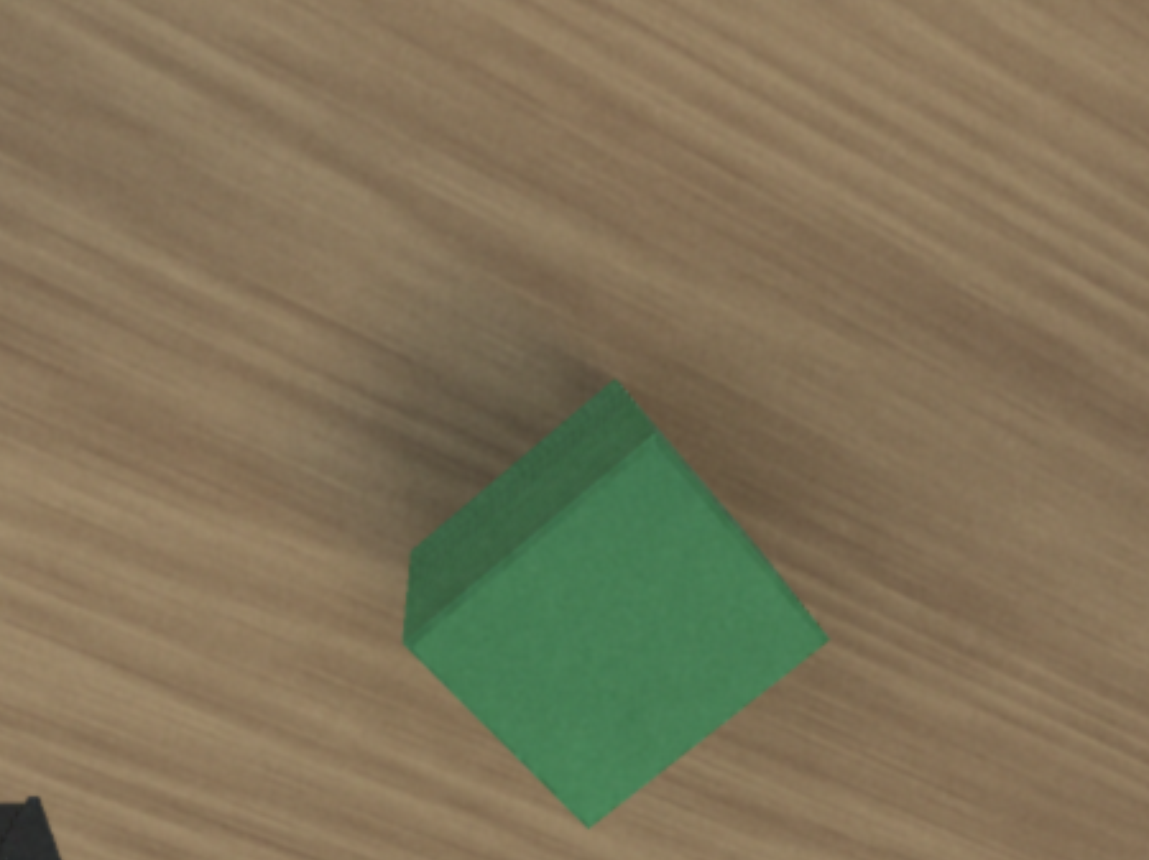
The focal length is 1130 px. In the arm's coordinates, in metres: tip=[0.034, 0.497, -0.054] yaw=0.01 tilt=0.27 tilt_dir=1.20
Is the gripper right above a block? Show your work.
Block: at (601, 608)
Where the gripper would land: (570, 639)
Error right in the image ≈ 0.004 m
Error up in the image ≈ 0.004 m
Image right, in the arm's axes = (cos(yaw), sin(yaw)) = (cos(0.01), sin(0.01)) = (1.000, 0.010)
Image up, in the arm's axes = (-sin(yaw), cos(yaw)) = (-0.010, 1.000)
Move = error right · image right + error up · image up = 0.004 · (1.000, 0.010) + 0.004 · (-0.010, 1.000) = (0.004, 0.004) m
Goal = tip + move = (0.034, 0.497) + (0.004, 0.004) = (0.038, 0.501) m
Distance to move = √(0.004² + 0.004²) = 0.006 m
Lined up (within 0.02 m)? 0.006 < 0.02, so yes
